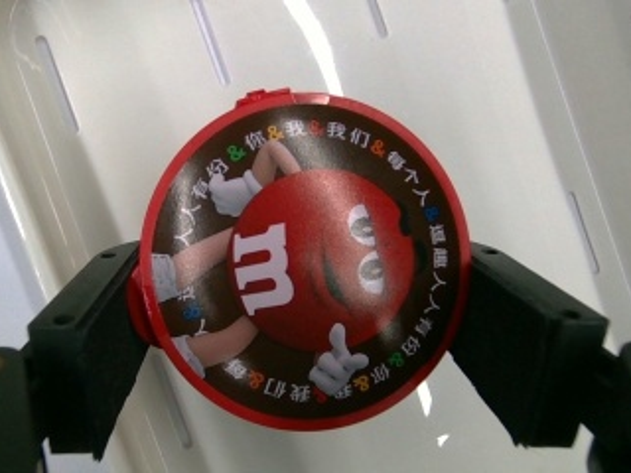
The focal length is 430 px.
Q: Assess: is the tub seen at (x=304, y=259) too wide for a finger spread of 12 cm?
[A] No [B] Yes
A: A
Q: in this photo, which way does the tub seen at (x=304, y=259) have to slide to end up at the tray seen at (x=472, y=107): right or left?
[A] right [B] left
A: A
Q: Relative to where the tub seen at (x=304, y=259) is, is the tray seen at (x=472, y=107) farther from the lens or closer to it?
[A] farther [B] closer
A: A
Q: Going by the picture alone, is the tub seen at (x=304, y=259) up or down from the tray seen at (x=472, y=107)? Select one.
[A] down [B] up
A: A
